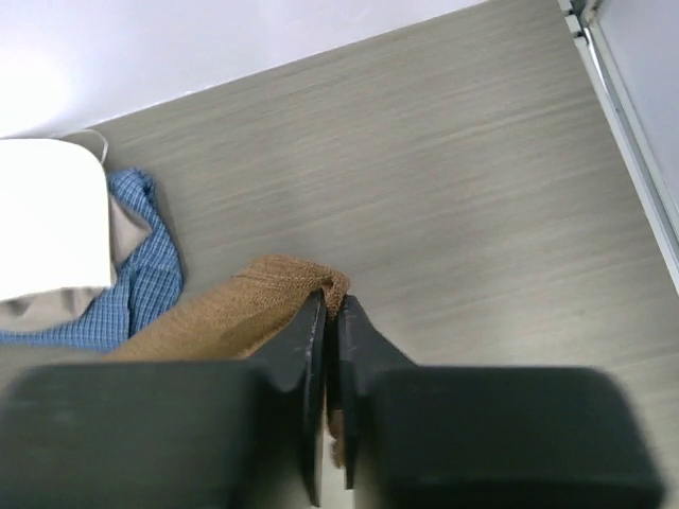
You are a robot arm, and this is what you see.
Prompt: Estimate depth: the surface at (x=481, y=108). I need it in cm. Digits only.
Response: 44.2

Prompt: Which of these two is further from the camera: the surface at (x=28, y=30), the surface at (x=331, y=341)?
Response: surface at (x=28, y=30)

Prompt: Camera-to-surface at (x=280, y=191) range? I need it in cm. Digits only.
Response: 45.9

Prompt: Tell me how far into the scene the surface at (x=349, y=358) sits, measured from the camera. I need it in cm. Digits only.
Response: 8.5

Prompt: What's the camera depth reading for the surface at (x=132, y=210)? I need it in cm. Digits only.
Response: 42.9

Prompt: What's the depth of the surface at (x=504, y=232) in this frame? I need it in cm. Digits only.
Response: 41.4

